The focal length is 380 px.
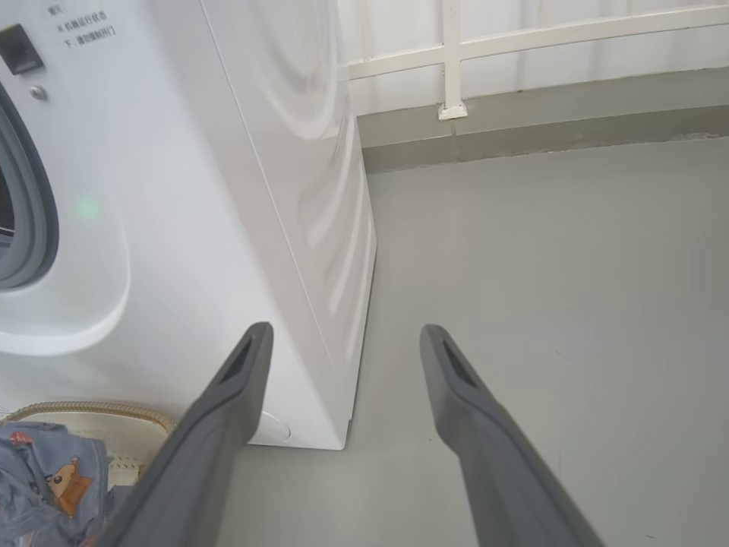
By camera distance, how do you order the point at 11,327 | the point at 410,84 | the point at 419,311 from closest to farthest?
the point at 11,327 < the point at 419,311 < the point at 410,84

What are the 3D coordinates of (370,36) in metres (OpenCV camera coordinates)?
(0.016, -0.595, 0.936)

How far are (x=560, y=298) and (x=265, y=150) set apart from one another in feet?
1.631

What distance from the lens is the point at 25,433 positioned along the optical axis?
0.996ft

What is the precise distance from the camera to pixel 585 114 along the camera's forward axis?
2.883 feet

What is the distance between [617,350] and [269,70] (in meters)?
0.517

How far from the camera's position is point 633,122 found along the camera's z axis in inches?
33.51

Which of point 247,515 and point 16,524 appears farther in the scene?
point 247,515

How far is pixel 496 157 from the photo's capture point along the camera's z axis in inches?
36.73

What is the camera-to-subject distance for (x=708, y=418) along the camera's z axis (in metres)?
0.418

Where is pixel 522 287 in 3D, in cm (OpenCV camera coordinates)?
(24.6, 2.2, 60.9)

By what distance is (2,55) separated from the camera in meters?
0.180

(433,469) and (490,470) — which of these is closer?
(490,470)

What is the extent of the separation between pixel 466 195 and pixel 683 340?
463mm

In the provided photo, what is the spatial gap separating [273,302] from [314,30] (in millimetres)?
280

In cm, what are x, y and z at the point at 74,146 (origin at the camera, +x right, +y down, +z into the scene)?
(-17.9, -7.9, 21.4)

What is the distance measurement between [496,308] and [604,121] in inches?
22.71

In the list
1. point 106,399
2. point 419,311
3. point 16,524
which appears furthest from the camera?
point 419,311

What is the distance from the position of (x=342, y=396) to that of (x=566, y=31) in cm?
94.0

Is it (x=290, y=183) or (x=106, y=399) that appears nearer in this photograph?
(x=290, y=183)

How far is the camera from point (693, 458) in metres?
0.392

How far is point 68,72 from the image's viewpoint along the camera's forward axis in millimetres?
170

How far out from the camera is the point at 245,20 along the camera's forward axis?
0.751 ft
